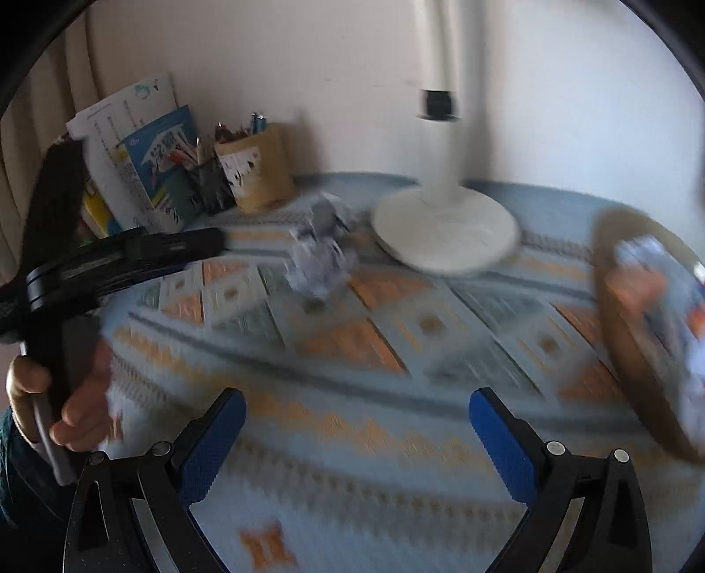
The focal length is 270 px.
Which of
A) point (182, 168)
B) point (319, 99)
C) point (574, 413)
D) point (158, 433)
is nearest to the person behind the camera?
point (574, 413)

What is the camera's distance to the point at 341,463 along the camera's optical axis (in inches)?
5.97

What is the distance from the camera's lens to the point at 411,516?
4.84 inches

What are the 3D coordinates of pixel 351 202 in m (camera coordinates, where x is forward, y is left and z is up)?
(0.337, 0.003, 0.139)

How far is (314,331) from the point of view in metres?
0.22

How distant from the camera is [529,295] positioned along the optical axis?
0.21m

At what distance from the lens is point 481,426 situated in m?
0.09

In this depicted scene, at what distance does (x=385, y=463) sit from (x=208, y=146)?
47.0 cm

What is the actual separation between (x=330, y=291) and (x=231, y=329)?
10.0 cm

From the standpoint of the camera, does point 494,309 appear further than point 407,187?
No

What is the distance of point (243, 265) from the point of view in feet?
0.97

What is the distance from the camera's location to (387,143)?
32.7 cm

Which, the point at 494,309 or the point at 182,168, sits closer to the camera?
the point at 494,309

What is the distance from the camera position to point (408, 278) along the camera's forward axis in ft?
0.79

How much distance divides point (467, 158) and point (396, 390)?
30.0 cm

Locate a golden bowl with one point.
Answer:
[626,335]

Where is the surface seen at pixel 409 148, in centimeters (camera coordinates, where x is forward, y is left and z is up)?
(32.0, -7.7, 21.9)

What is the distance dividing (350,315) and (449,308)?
8.3cm
